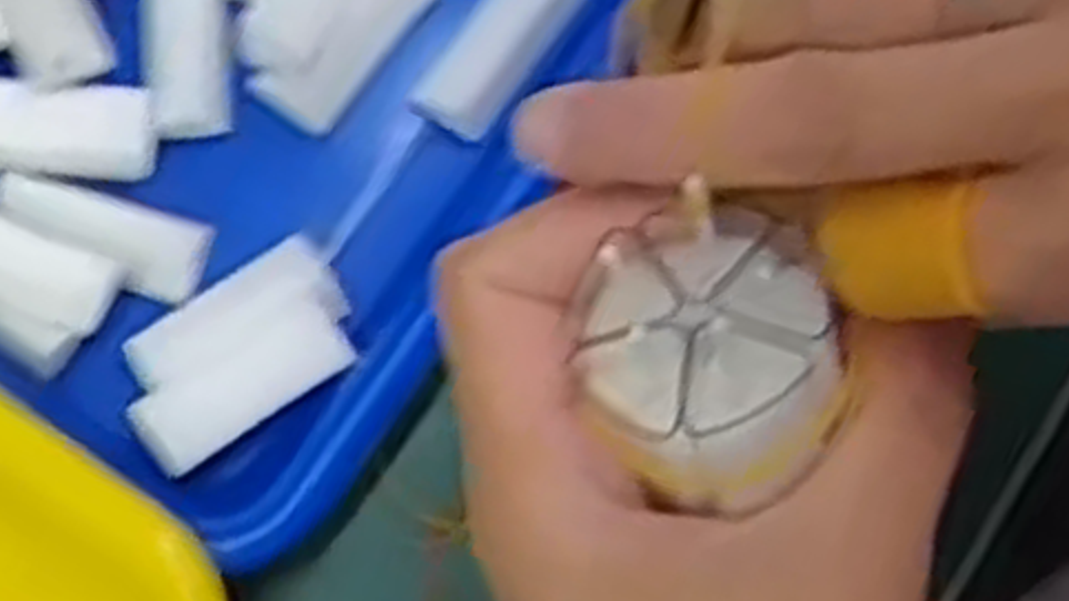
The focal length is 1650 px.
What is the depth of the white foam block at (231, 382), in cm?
35.9
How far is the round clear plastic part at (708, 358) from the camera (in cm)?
25.0
